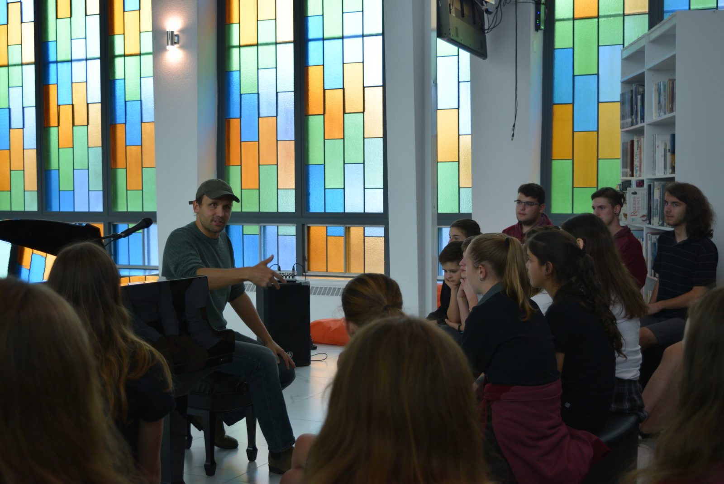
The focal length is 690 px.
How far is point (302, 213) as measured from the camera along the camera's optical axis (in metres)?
7.32

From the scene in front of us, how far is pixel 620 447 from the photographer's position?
8.31ft

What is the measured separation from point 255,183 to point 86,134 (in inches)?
87.3

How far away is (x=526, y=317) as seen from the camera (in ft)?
7.51

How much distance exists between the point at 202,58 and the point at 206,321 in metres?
4.94

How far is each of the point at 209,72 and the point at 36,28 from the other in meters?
2.47

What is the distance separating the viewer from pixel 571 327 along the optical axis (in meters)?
2.49

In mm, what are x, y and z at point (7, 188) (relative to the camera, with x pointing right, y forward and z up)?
(-4366, 8469, 656)

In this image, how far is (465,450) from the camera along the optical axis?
3.51 feet

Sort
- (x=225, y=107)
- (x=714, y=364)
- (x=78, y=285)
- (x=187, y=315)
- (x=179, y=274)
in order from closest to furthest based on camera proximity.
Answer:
(x=714, y=364), (x=78, y=285), (x=187, y=315), (x=179, y=274), (x=225, y=107)

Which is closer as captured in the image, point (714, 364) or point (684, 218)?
point (714, 364)

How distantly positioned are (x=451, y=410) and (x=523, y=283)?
1460 mm

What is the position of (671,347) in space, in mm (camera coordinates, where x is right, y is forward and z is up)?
(1689, 3746, -574)

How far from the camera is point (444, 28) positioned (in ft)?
15.4

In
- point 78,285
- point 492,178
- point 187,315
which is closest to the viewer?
point 78,285

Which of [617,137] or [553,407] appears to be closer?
[553,407]

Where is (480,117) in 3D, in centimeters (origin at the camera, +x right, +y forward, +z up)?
(109, 631, 114)

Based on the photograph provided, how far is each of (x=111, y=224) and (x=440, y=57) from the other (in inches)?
166

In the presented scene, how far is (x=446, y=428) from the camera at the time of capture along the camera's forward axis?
1039 mm

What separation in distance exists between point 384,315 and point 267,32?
5658 millimetres

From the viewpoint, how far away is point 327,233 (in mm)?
7305

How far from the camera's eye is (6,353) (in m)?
0.95

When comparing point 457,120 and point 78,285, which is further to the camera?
point 457,120
